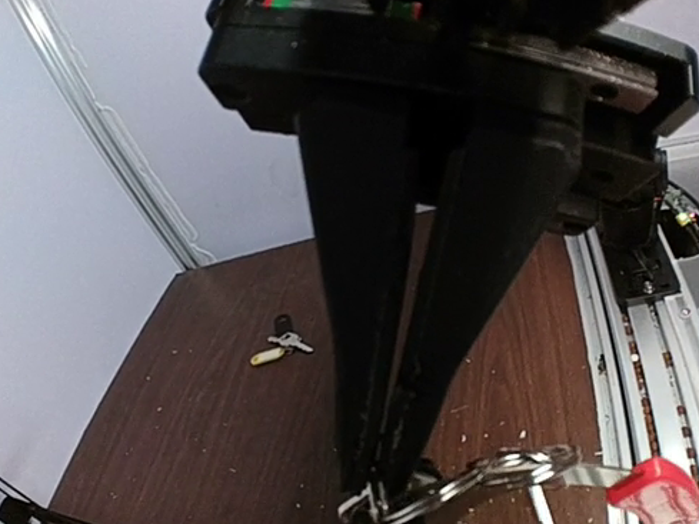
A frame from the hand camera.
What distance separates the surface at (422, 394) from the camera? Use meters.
0.083 meters.
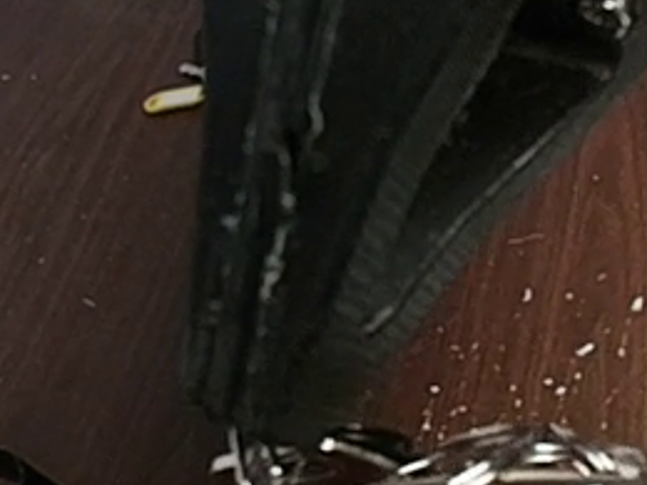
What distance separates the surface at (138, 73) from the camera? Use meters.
0.597 meters.
